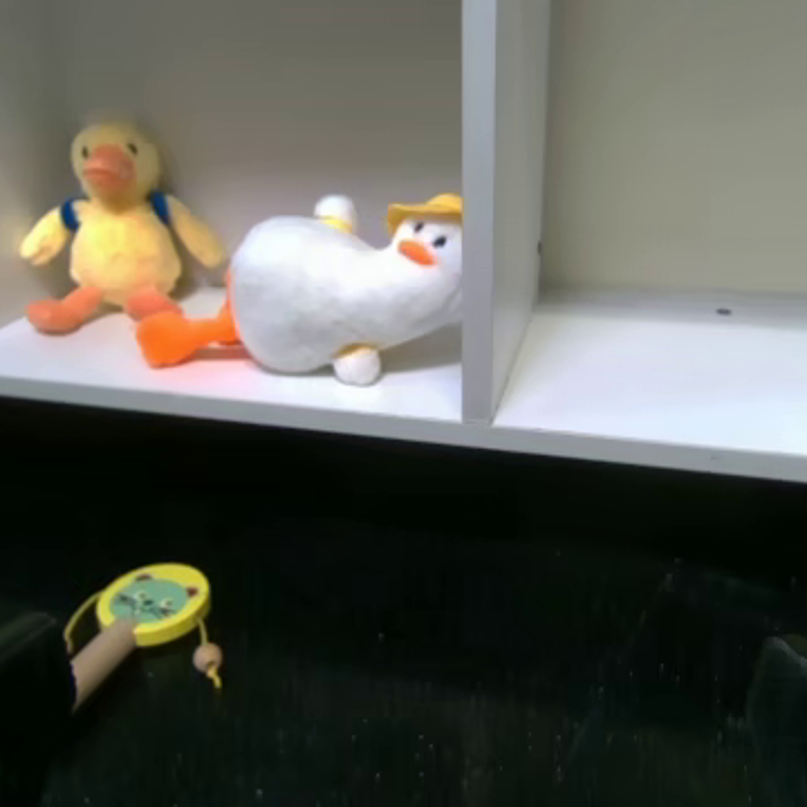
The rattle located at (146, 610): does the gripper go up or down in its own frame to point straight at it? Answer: down
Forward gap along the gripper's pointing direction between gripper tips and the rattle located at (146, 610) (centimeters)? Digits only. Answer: 17.1
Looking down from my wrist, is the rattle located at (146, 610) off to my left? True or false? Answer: True.
